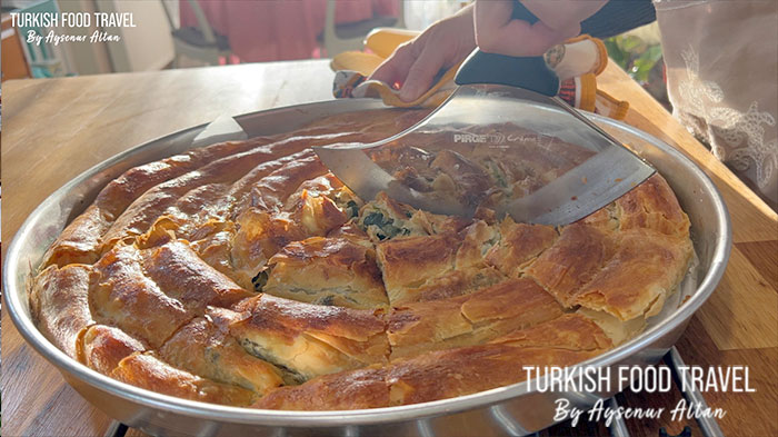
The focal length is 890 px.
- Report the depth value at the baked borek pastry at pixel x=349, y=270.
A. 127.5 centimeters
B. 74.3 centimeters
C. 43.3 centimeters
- C
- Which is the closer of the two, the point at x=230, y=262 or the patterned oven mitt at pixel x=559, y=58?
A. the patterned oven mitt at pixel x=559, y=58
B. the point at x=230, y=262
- B
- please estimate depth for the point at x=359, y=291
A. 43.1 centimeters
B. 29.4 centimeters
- A
